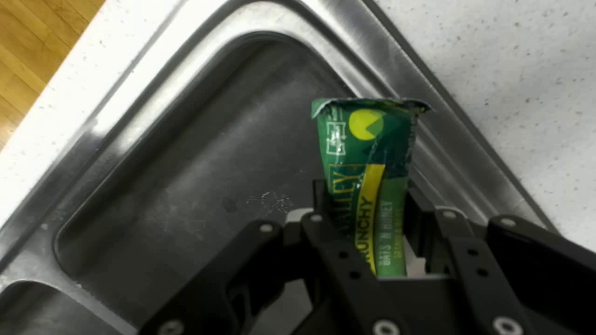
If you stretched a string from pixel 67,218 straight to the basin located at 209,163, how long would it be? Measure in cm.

15.9 cm

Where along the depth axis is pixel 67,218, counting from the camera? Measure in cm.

33.5 cm

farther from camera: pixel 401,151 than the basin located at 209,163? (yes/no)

no

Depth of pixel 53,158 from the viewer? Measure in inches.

11.9 in

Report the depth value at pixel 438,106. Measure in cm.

24.7 cm

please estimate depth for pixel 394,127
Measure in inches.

5.4 in

